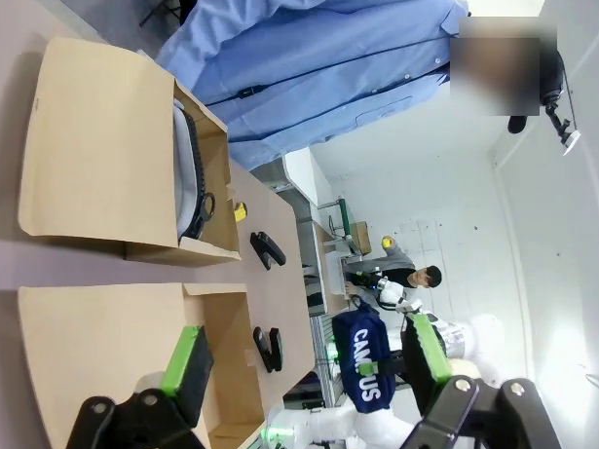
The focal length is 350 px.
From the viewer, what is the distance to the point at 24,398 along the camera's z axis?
0.22 meters

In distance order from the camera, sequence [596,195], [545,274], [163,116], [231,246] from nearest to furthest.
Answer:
[163,116]
[231,246]
[596,195]
[545,274]

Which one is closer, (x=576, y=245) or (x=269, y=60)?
(x=269, y=60)

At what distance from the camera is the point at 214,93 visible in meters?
0.71

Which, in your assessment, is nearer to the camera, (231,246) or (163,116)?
(163,116)

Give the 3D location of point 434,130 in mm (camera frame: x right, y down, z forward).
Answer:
(1373, -955, 3336)

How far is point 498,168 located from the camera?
365.4cm

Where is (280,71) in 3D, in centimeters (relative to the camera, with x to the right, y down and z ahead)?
(-4.0, -31.2, 67.7)

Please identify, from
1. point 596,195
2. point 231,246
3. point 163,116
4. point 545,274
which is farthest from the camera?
point 545,274

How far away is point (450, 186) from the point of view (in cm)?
374.7

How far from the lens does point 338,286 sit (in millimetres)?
2424

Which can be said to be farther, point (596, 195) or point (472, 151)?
point (472, 151)

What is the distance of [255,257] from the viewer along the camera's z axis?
0.84m

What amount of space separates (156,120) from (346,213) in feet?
6.38

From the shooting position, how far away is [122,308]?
0.987 ft

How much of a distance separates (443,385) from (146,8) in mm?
2407

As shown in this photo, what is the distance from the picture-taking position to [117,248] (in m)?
0.40

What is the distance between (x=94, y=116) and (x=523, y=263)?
4050 mm

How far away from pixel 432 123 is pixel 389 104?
9.111 ft

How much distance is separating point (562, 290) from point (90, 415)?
3558 millimetres

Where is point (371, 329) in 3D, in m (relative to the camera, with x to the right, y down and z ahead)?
(0.138, 0.201, 0.647)

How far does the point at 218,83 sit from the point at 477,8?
242.4cm

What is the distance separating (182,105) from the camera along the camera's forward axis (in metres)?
0.50
